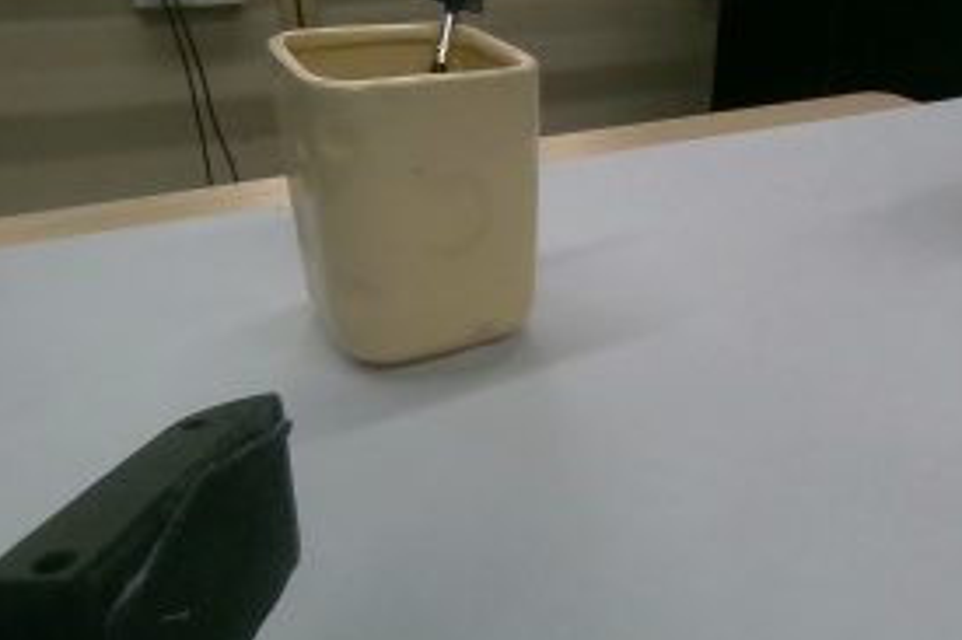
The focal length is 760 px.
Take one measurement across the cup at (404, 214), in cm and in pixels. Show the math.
True span ~ 13.3 cm
Edge pixels: (404, 26), (404, 361)
Span in pixels = 361 - 26 = 335 px
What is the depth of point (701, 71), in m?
1.880
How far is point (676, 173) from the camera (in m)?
0.480
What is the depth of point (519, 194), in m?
0.275
